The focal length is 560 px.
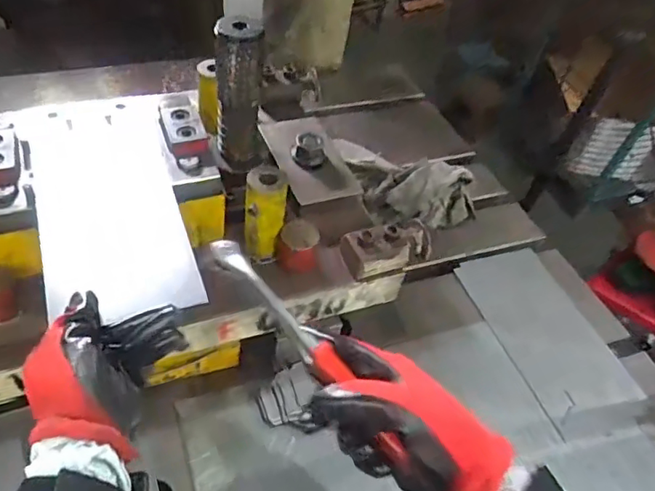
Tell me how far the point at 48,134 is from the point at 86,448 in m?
0.36

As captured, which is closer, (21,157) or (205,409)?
(21,157)

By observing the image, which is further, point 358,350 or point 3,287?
point 3,287

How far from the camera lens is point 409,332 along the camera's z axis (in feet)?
2.31

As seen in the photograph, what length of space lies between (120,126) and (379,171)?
1.290 ft

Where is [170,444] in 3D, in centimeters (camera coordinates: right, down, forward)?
(-16.2, 20.4, 56.2)

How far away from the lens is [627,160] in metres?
2.48

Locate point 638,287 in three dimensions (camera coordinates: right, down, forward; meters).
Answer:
(0.661, 0.091, 1.242)

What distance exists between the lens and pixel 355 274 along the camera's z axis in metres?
0.58

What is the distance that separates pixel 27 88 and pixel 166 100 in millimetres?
875

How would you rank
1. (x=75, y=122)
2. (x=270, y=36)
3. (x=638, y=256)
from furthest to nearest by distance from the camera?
1. (x=638, y=256)
2. (x=270, y=36)
3. (x=75, y=122)

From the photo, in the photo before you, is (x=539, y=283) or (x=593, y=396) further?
(x=539, y=283)

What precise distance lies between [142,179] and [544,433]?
0.53m

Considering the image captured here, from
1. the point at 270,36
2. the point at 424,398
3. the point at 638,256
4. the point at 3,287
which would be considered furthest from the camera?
the point at 638,256

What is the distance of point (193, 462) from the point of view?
0.56m

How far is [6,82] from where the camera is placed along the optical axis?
1.27 m

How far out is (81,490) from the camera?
1.026 ft

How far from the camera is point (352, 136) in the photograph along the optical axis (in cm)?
113.1

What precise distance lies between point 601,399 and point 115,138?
649 millimetres

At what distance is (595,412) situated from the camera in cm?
67.4

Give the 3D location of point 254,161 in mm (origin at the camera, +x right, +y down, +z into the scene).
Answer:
(-83, -94, 621)

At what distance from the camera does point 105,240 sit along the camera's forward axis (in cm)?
47.4

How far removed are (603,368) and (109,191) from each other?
627 millimetres
